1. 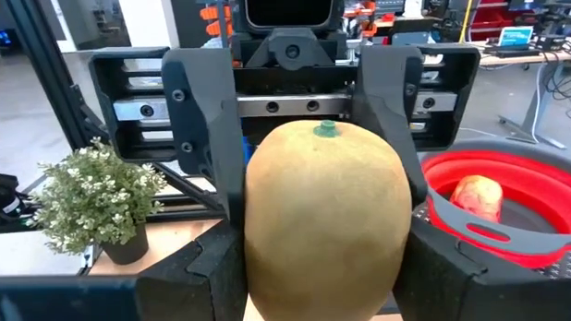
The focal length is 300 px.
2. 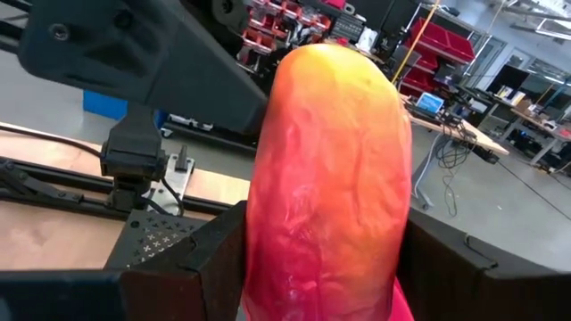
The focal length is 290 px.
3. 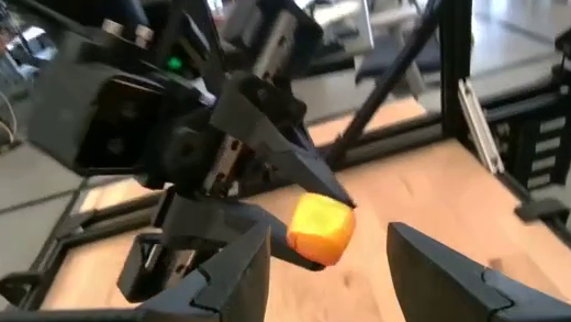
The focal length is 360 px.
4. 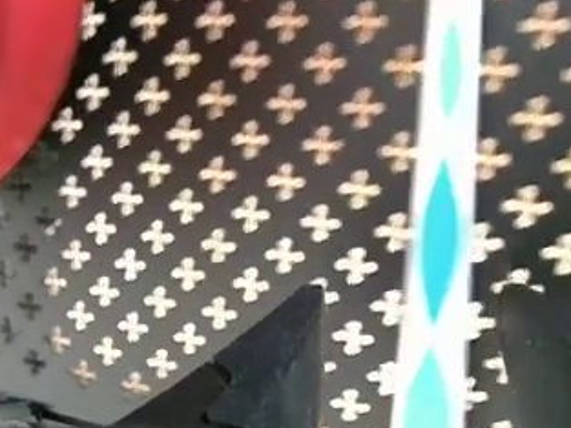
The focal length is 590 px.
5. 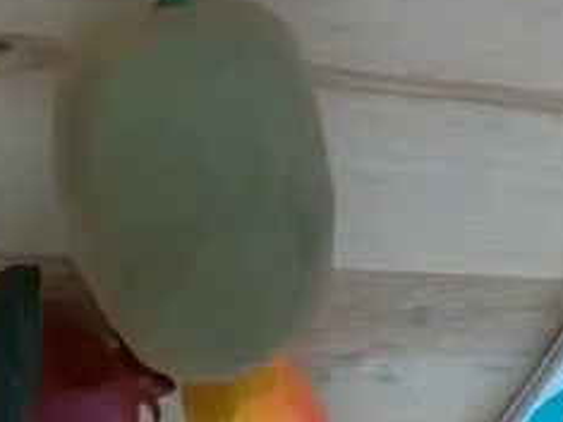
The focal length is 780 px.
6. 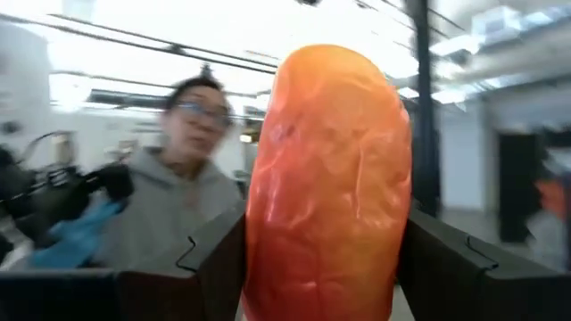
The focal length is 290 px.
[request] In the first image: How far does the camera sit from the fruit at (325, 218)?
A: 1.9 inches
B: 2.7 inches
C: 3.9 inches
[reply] B
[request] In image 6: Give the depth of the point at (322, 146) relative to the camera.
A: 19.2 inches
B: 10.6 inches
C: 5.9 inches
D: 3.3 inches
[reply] D
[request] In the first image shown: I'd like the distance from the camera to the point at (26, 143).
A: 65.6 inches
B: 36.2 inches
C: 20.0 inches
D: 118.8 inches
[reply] D
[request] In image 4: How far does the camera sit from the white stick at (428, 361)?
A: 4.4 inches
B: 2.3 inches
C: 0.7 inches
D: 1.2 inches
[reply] A
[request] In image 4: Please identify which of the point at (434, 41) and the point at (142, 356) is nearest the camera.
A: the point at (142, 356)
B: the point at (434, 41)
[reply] B
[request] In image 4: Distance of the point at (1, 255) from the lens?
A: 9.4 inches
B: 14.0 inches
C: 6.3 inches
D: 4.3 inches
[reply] C
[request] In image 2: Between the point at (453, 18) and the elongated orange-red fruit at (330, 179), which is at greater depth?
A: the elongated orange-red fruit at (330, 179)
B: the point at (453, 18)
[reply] B
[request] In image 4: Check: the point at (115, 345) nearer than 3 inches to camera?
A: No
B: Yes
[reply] A
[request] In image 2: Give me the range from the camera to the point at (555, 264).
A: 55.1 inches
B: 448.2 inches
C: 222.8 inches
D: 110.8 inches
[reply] D
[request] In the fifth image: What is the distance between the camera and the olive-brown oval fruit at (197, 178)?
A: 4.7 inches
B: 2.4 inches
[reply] A
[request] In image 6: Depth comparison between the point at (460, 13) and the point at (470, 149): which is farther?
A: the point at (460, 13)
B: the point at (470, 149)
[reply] B
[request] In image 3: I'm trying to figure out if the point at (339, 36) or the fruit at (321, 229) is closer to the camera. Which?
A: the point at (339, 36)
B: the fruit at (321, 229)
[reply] B
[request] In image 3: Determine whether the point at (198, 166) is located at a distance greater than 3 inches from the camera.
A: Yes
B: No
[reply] A
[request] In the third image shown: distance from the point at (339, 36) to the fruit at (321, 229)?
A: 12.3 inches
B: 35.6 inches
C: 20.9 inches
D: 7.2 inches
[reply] B
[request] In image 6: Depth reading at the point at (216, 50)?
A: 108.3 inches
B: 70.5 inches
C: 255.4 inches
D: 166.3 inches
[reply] D
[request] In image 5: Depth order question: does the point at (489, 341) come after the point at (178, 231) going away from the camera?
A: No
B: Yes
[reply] B
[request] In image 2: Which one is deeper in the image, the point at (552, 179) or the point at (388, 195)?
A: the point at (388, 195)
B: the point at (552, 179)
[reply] B
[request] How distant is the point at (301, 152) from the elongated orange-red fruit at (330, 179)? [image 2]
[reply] 0.5 inches.
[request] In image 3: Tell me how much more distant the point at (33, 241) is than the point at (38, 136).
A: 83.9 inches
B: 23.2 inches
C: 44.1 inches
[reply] A
